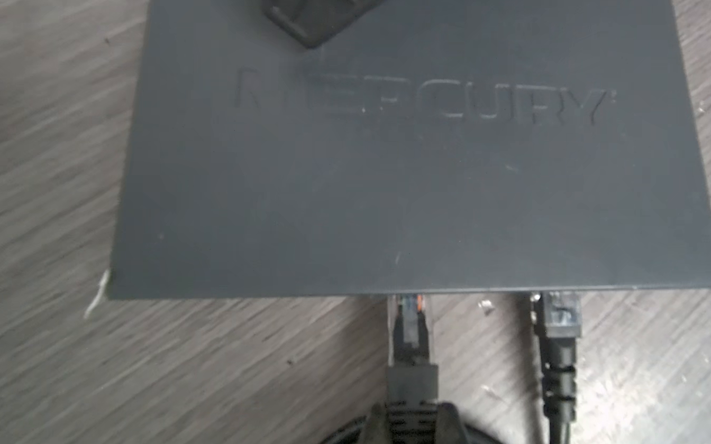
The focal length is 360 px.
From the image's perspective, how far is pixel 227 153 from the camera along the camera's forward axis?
0.10 metres

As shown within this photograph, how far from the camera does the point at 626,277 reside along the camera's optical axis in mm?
88

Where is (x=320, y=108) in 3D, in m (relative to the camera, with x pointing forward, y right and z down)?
(0.103, -0.009, -0.030)

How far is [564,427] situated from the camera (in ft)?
0.31

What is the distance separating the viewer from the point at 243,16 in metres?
0.11

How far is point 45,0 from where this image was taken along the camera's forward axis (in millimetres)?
136

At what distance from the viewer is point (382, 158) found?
0.10m

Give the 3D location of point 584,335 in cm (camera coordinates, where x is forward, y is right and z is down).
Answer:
(10.7, 7.6, 3.5)

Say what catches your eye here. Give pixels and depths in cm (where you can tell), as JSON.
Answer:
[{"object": "plug", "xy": [408, 339], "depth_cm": 9.2}, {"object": "port", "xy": [408, 297]}, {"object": "black switch", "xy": [417, 168], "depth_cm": 9.9}]

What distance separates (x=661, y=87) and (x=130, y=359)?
0.18 meters

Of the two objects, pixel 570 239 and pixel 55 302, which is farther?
pixel 55 302

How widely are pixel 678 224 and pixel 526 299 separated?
0.05 m

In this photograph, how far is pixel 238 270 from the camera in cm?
9.3

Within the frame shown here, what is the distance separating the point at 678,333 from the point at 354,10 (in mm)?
141

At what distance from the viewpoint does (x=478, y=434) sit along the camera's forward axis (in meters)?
0.10

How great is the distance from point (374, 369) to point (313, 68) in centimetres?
8.5

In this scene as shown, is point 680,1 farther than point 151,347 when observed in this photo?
Yes

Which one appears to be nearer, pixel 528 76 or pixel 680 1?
pixel 528 76
